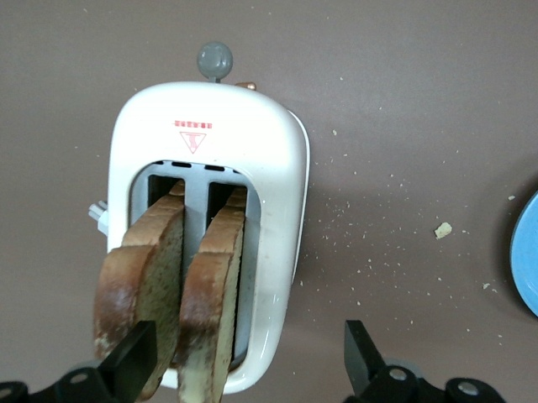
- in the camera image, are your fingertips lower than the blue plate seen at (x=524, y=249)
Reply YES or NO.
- YES.
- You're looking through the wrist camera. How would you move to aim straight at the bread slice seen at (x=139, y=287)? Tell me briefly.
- The move is 2.1 inches left and 0.9 inches up.
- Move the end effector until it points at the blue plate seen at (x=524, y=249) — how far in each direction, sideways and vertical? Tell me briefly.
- Shift it 10.7 inches right and 0.0 inches up.
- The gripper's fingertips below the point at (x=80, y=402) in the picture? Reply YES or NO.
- NO.
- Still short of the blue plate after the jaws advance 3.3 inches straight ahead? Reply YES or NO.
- YES
